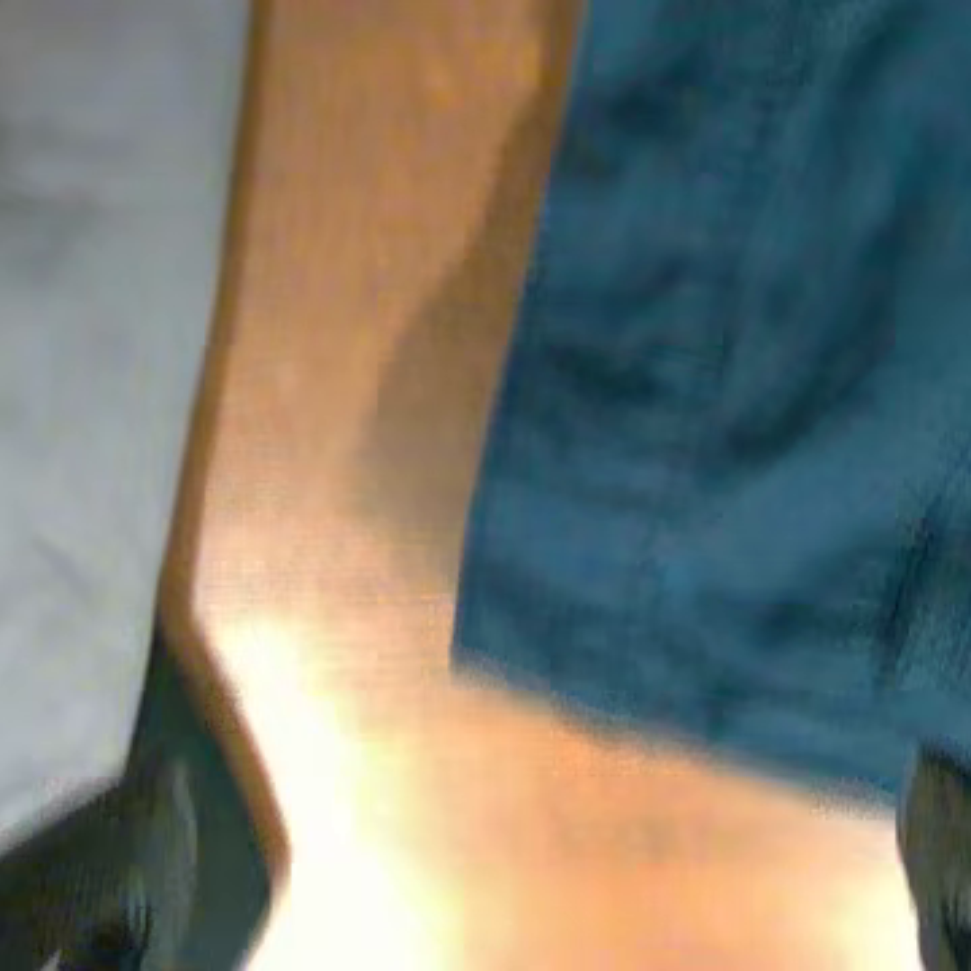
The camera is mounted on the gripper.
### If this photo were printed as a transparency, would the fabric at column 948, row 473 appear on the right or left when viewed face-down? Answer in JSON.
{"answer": "left"}

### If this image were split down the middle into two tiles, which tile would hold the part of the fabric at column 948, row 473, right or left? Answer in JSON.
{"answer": "right"}

